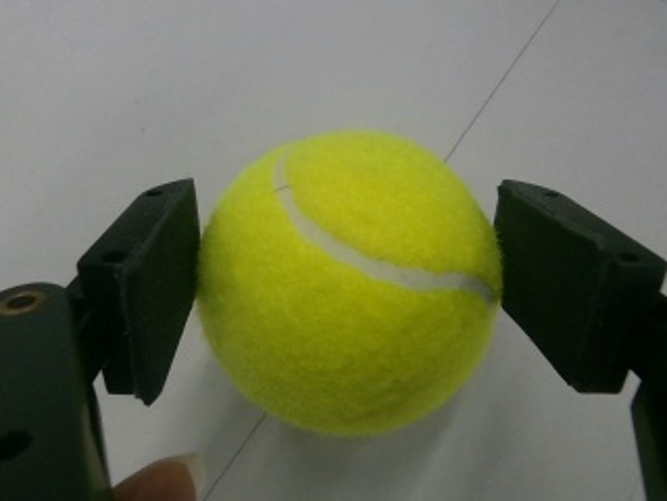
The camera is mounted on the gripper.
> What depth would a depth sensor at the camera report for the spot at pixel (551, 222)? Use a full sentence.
The spot at pixel (551, 222) has a depth from the camera of 8.7 cm.
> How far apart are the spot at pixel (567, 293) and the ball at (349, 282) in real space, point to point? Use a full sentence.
Measured in 3D, the distance from the spot at pixel (567, 293) to the ball at (349, 282) is 4.4 cm.
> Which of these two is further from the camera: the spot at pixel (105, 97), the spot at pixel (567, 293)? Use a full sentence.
Given the spot at pixel (105, 97) and the spot at pixel (567, 293), the farther one from the lens is the spot at pixel (105, 97).
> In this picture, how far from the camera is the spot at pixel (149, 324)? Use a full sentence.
From where the picture was taken, the spot at pixel (149, 324) is about 7.6 cm away.
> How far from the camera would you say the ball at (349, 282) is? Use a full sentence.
Looking through the camera, the ball at (349, 282) is about 6.4 cm away.
